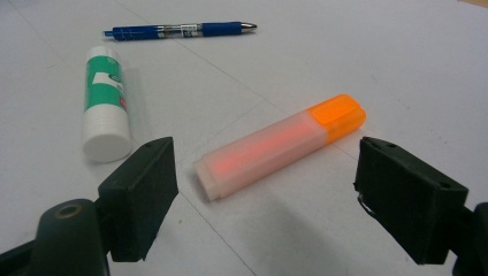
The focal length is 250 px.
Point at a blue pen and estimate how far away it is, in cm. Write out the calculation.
Position in the image: (154, 31)
Endpoints: (104, 34), (255, 27)
Size in pixels = sqrt((255 - 104)**2 + (34 - 27)**2) = 151 px
Real size ~ 14.7 cm
Distance from the camera = focal length * real size / size in pixels = 250 * 14.7 / 151 = 24.3 cm
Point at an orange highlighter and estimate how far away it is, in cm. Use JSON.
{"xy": [230, 167], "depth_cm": 13.8}
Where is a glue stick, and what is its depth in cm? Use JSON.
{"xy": [106, 120], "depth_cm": 14.5}
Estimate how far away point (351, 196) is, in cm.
14.4
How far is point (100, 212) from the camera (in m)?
0.065
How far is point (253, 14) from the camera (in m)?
0.280
